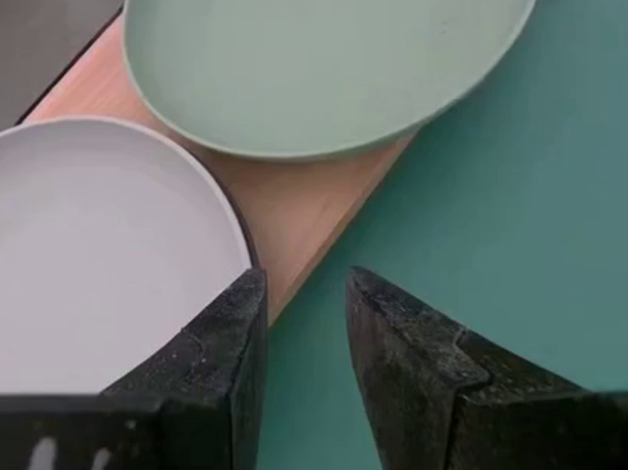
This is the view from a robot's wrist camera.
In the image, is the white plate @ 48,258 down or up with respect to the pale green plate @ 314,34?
down

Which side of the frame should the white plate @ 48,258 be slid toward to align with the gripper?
right

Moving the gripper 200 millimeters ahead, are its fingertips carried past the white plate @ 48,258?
yes

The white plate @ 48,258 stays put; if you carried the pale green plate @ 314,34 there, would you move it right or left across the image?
left

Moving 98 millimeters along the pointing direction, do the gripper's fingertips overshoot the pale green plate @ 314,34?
no

